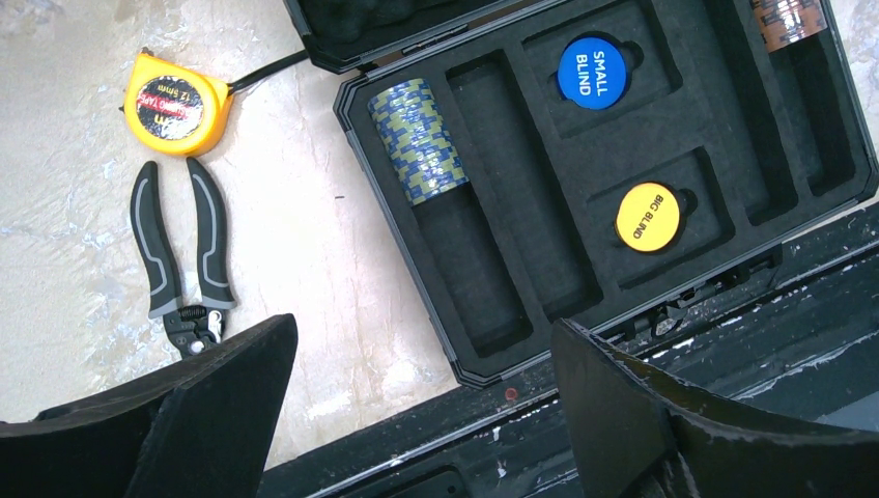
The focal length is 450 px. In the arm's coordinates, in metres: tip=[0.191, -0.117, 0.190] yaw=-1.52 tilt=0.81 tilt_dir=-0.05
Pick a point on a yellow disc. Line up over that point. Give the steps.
Yellow disc: pixel (648, 217)
Spot straight below the gripper: (405, 274)
Offset right in the picture ≈ 0.168 m
Offset up in the picture ≈ 0.044 m
Picture right, in the arm's axes = (cos(yaw), sin(yaw)) = (cos(-1.52), sin(-1.52)) = (0.051, -0.999)
Picture up, in the arm's axes = (-sin(yaw), cos(yaw)) = (0.999, 0.051)
Move = offset right × picture right + offset up × picture up = 0.168 × (0.051, -0.999) + 0.044 × (0.999, 0.051) = (0.053, -0.166) m
New position = tip + move = (0.191, -0.117) + (0.053, -0.166) = (0.244, -0.283) m
Length of the move = √(0.053² + (-0.166)²) = 0.174 m
Lined up to begin with (within 0.02 m)? 0.174 ≥ 0.02, so no
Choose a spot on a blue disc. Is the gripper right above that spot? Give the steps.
Blue disc: pixel (593, 77)
Spot straight below the gripper: (405, 274)
Offset right in the picture ≈ 0.123 m
Offset up in the picture ≈ 0.137 m
Picture right, in the arm's axes = (cos(yaw), sin(yaw)) = (cos(-1.52), sin(-1.52)) = (0.051, -0.999)
Picture up, in the arm's axes = (-sin(yaw), cos(yaw)) = (0.999, 0.051)
Move = offset right × picture right + offset up × picture up = 0.123 × (0.051, -0.999) + 0.137 × (0.999, 0.051) = (0.143, -0.116) m
New position = tip + move = (0.191, -0.117) + (0.143, -0.116) = (0.334, -0.233) m
Length of the move = √(0.143² + (-0.116)²) = 0.184 m
Lined up (within 0.02 m)? 0.184 ≥ 0.02, so no
